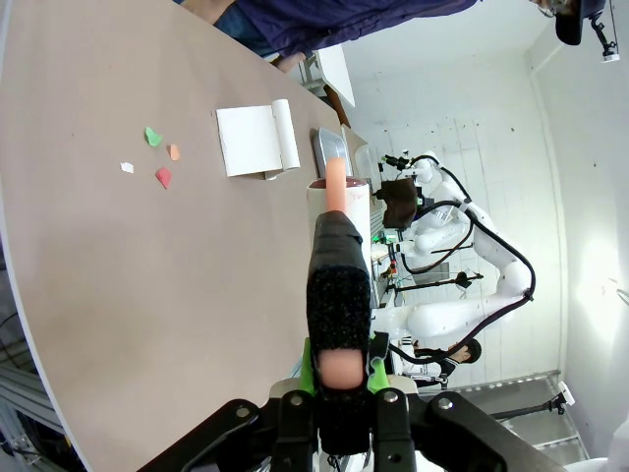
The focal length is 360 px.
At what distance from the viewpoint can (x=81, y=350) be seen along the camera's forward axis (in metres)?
0.237

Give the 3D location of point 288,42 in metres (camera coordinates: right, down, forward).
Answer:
(-0.062, -0.470, 0.756)

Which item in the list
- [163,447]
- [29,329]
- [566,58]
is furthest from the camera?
[566,58]

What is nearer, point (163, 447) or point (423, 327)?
point (163, 447)

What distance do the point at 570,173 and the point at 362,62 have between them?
7.890 ft

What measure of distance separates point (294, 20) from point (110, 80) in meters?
0.537

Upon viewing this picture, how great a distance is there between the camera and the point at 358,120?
12.722 ft

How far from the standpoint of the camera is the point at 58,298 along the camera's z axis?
22.6 centimetres

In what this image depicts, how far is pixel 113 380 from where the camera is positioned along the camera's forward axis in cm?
26.0

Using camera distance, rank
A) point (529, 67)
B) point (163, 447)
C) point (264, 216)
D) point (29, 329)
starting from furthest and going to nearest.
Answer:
1. point (529, 67)
2. point (264, 216)
3. point (163, 447)
4. point (29, 329)

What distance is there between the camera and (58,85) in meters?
0.235

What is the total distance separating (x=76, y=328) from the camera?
0.777 feet

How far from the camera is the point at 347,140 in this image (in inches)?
97.08

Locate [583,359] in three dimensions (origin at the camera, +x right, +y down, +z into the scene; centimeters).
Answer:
(272.2, 119.6, 274.2)

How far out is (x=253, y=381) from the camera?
18.76 inches

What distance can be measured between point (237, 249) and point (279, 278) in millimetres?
136

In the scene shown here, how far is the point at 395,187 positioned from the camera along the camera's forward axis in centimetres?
102.3

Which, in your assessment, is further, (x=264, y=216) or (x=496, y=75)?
(x=496, y=75)

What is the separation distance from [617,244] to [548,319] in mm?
1606

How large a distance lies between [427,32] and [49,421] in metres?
3.543

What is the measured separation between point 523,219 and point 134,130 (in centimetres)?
385.1

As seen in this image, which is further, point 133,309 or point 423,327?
point 423,327

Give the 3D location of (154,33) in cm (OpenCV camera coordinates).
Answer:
(-20.0, -25.9, 36.2)
